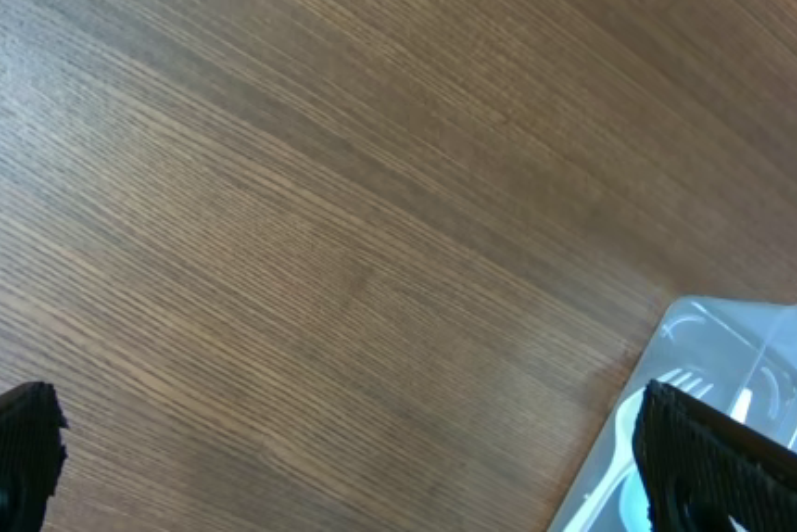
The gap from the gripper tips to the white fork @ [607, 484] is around 28 cm.
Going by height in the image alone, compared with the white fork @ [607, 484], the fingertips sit higher.
